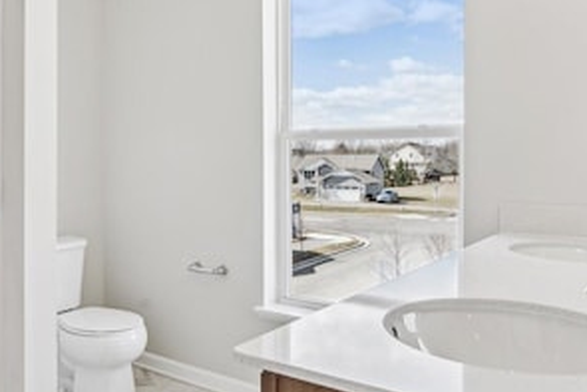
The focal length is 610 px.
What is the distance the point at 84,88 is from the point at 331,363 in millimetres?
2715

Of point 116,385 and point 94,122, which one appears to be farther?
point 94,122

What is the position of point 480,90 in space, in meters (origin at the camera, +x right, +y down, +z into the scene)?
(0.65, -0.39, 2.40)

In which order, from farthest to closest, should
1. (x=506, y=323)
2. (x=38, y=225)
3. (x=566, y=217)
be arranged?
(x=566, y=217) > (x=38, y=225) > (x=506, y=323)

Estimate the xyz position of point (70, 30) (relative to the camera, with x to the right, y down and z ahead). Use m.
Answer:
(-1.22, -0.90, 3.10)

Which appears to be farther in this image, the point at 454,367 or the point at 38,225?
the point at 38,225

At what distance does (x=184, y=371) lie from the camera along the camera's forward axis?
122 inches

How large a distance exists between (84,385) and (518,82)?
6.87 feet

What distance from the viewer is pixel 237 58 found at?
114 inches

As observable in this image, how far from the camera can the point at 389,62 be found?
2707mm

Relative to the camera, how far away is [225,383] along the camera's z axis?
9.77 feet

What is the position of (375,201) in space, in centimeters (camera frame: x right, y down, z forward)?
(33, 2, 277)

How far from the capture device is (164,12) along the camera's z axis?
3.09 meters

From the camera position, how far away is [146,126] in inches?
125

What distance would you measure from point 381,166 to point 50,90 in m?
1.49

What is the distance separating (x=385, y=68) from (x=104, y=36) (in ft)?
5.28

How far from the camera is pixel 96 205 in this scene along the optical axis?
3.31m

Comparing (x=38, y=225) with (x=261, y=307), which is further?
(x=261, y=307)

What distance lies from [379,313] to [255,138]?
5.85 ft

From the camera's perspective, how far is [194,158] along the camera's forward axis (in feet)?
10.0

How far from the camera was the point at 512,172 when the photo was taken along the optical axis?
92.8 inches

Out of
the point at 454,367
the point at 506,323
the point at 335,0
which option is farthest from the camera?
the point at 335,0

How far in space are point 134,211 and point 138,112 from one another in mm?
551
